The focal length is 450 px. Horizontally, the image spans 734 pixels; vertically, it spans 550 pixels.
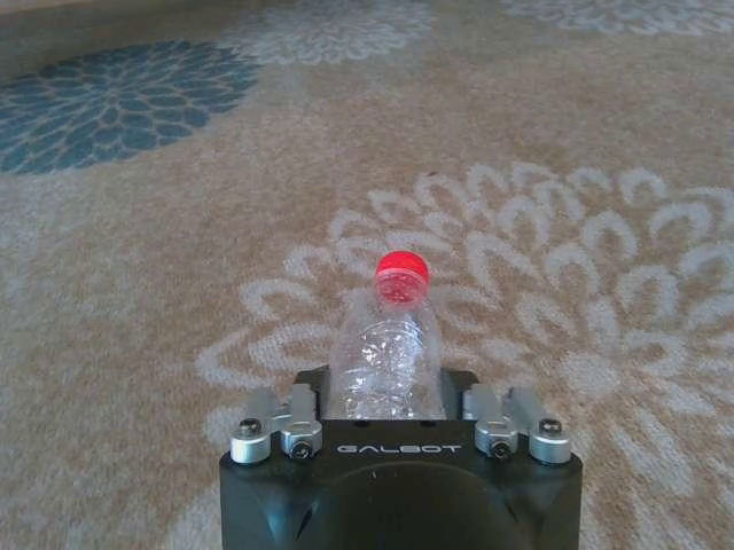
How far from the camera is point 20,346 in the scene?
33.1 centimetres

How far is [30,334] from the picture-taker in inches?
13.34

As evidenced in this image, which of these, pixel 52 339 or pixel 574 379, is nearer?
pixel 574 379

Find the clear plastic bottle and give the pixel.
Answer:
(388, 356)

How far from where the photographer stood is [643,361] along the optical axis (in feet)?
0.942

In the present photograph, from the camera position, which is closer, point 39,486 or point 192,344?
point 39,486

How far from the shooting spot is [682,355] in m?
0.288

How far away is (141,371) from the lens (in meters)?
0.309

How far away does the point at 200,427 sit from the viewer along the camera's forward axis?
10.93 inches

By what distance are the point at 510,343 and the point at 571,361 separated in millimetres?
39

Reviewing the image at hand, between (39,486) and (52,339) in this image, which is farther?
(52,339)

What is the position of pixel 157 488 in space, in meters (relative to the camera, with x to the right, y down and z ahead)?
(-0.117, 0.121, 0.255)

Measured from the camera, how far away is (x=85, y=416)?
0.949 feet

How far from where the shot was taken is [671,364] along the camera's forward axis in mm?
284

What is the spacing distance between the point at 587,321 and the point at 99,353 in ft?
1.146

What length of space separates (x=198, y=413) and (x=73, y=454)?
0.253 feet

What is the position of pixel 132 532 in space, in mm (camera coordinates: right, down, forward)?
(-124, 138, 241)
